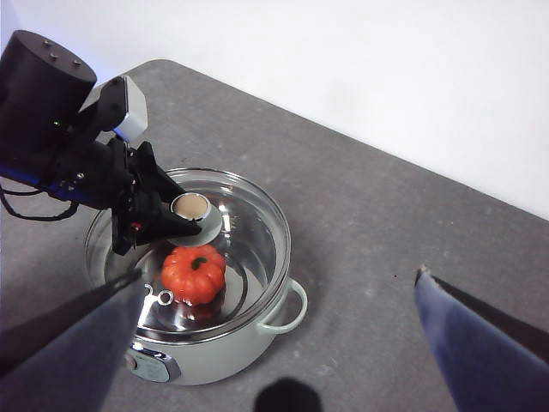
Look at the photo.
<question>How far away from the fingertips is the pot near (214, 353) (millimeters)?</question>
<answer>318 millimeters</answer>
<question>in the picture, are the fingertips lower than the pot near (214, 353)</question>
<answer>No</answer>
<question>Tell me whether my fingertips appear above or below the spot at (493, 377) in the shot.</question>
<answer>Above</answer>
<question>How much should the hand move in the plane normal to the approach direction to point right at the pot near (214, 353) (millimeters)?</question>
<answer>Left 70 millimeters, down 225 millimeters</answer>
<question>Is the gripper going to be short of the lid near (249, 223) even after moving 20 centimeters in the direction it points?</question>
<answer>Yes</answer>
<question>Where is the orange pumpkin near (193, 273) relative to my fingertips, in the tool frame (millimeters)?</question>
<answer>Left 107 millimeters, down 177 millimeters, forward 295 millimeters</answer>
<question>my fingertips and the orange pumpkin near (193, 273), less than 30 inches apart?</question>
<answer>Yes</answer>
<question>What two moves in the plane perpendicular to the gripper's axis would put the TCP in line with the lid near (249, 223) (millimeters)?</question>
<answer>Left 44 millimeters, down 148 millimeters</answer>
